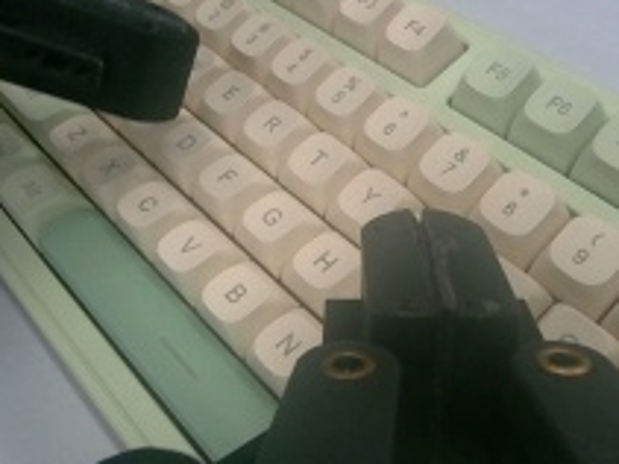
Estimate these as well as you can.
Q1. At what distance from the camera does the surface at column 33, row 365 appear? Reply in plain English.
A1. 18.0 cm, roughly.

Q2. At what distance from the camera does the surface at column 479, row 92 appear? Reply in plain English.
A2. 15.8 cm, roughly.

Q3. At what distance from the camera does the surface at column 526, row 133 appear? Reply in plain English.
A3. 15.1 cm, roughly.

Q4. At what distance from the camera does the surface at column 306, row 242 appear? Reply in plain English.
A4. 15.0 cm, roughly.

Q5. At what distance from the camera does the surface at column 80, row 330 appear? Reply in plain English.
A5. 15.7 cm, roughly.

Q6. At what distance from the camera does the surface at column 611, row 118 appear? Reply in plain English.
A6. 14.0 cm, roughly.

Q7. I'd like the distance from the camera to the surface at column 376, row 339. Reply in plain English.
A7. 6.9 cm from the camera.

